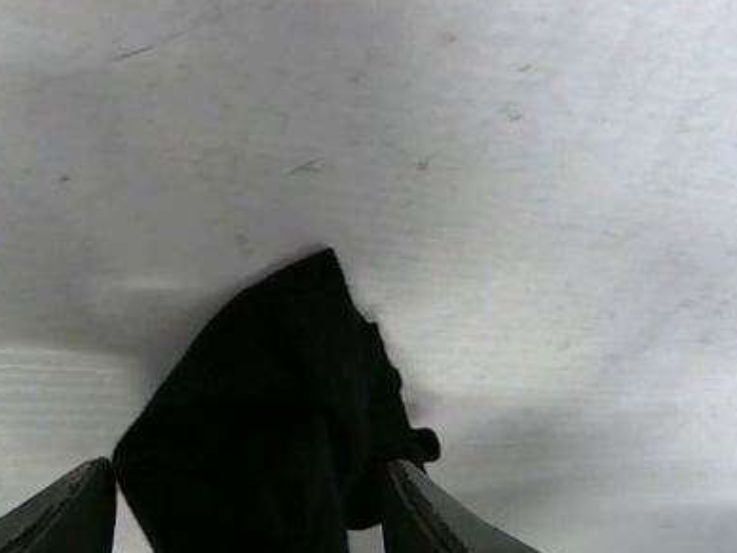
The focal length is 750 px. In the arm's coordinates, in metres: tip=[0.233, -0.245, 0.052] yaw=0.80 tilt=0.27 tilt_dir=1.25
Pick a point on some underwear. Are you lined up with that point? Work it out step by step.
Underwear: pixel (261, 438)
Where the gripper would land: (250, 472)
Error right in the picture ≈ 0.004 m
Error up in the picture ≈ 0.002 m
Picture right, in the arm's axes = (cos(yaw), sin(yaw)) = (cos(0.80), sin(0.80)) = (0.697, 0.717)
Picture up, in the arm's axes = (-sin(yaw), cos(yaw)) = (-0.717, 0.697)
Move = error right · picture right + error up · picture up = 0.004 · (0.697, 0.717) + 0.002 · (-0.717, 0.697) = (0.001, 0.004) m
Goal = tip + move = (0.233, -0.245) + (0.001, 0.004) = (0.234, -0.241) m
Distance to move = √(0.001² + 0.004²) = 0.004 m
Lined up (within 0.02 m)? 0.004 < 0.02, so yes
